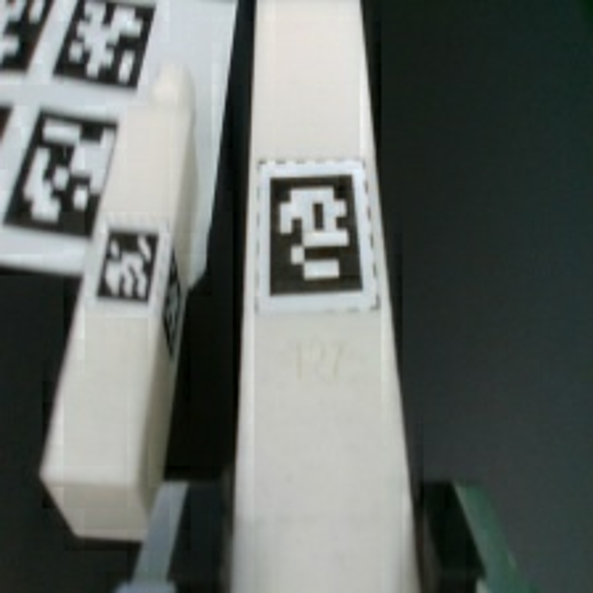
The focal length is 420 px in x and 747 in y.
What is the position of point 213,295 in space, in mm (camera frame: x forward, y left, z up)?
(194, 41, -1)

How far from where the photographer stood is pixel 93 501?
0.138 meters

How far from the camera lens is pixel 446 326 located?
0.196 meters

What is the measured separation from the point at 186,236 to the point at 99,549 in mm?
79

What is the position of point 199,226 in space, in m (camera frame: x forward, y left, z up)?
(0.205, 0.049, 0.018)

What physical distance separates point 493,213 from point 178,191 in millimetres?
160

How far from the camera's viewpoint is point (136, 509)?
14.1cm

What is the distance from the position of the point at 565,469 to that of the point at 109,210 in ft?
0.646

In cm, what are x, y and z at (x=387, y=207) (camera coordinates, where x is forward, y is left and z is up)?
(21.9, -4.6, 2.5)

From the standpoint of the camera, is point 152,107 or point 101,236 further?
point 152,107

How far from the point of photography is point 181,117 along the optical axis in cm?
18.6

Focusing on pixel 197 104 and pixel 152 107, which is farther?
pixel 197 104

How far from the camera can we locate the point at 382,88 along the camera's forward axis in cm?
25.1

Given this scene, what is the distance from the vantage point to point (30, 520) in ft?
0.511

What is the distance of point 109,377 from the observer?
14.3cm

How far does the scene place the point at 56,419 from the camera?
13.7 centimetres

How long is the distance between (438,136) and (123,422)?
0.186 meters

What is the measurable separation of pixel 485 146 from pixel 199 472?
7.28 inches

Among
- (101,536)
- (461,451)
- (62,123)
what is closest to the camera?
(101,536)

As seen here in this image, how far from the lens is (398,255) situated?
0.209 m

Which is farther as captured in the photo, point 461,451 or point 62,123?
point 62,123

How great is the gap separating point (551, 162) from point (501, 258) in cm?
5.9

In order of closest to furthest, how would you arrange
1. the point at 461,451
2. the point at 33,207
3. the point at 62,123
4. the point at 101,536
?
1. the point at 101,536
2. the point at 461,451
3. the point at 33,207
4. the point at 62,123
